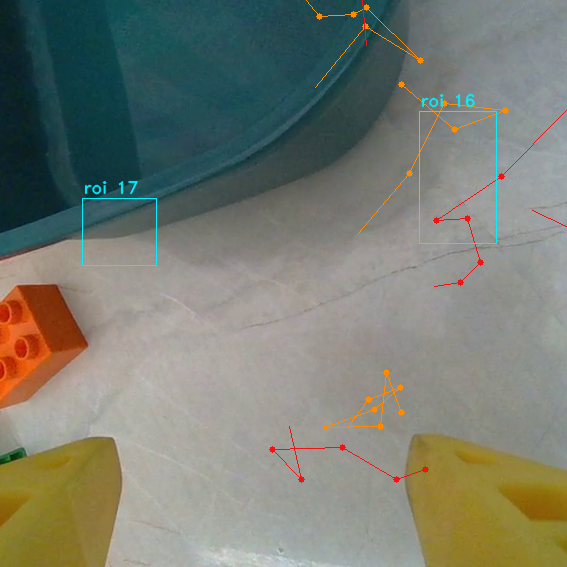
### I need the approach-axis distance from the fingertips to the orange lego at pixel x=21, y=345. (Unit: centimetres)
8.1 cm

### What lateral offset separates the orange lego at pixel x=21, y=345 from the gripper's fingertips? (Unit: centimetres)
9.2 cm left

